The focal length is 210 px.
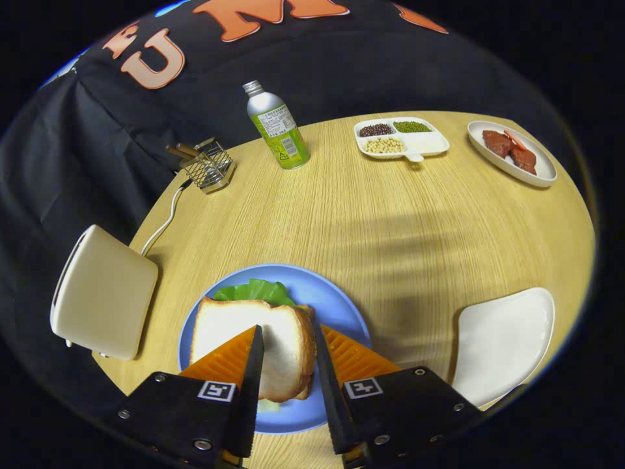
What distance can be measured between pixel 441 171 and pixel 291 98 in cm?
49.2

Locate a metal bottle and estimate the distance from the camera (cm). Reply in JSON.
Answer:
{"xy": [278, 127], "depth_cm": 29.9}

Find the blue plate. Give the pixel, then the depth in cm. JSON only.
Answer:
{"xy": [336, 299], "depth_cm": 18.0}

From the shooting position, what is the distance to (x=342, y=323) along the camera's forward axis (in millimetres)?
170

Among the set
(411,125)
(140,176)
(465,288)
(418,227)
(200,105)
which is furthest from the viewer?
(140,176)

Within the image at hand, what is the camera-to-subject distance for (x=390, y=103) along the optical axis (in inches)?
17.91

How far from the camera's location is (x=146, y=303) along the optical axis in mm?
251

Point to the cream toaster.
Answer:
(105, 293)

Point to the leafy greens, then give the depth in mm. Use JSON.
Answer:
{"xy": [254, 290], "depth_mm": 208}

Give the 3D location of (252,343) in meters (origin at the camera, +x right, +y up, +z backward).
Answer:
(-0.035, -0.076, -0.111)

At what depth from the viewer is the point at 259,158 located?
460mm

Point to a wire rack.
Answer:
[209, 166]

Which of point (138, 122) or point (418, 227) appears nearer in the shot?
point (418, 227)

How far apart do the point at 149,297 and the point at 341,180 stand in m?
0.379

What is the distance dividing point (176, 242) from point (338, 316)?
352 millimetres

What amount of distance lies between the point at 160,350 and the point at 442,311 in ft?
1.198

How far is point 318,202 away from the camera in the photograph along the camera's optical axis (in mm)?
299

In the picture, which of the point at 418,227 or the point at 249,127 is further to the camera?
the point at 249,127

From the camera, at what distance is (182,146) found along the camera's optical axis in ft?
0.949

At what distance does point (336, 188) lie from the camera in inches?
12.00

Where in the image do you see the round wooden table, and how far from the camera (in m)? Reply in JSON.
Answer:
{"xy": [385, 215], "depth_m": 0.248}

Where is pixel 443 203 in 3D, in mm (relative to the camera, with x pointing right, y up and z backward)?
(164, 45, -228)

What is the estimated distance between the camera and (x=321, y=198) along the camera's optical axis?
0.992ft
